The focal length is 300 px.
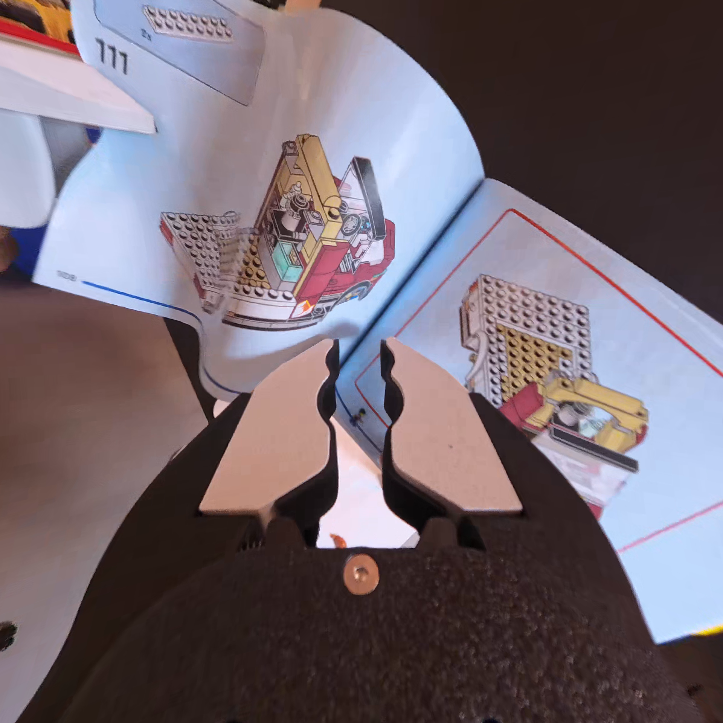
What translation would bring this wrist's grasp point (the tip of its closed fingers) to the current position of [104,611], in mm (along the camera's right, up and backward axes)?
(-41, -48, 96)

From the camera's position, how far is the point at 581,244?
0.114 m

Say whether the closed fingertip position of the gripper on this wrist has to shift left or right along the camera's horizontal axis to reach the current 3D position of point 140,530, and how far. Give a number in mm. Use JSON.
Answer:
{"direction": "left", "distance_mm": 43}

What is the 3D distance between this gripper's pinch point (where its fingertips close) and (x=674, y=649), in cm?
51.0

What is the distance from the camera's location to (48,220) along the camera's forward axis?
0.119 metres

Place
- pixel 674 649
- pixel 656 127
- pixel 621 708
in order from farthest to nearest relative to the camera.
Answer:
pixel 674 649, pixel 656 127, pixel 621 708

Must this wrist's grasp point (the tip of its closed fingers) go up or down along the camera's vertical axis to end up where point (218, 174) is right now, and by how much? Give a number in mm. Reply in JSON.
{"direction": "up", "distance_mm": 68}

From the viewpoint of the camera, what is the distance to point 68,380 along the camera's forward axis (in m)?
0.286

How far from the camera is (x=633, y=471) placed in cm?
11.3

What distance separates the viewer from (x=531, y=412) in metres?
0.124

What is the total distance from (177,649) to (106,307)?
16.87 inches

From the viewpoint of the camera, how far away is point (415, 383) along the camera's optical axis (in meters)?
0.099

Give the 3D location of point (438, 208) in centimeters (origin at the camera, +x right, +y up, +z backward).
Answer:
(3.3, 6.6, -13.2)

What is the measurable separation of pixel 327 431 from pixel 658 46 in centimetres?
16.7

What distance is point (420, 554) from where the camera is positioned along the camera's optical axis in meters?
0.052

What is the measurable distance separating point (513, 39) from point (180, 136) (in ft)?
0.454

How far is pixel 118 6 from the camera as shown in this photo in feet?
0.323

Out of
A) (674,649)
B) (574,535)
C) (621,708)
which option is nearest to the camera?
(621,708)

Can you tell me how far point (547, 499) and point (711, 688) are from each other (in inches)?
19.68

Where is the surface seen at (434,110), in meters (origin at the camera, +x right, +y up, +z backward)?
(0.027, 0.093, -0.112)

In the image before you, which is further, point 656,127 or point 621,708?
point 656,127

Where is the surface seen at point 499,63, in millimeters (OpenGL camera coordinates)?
(57, 124, -126)

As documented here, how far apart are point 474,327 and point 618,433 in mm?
65

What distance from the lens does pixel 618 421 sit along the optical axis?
0.371ft

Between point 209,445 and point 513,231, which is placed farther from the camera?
point 513,231

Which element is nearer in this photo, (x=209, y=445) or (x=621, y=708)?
(x=621, y=708)

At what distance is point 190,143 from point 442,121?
98 millimetres
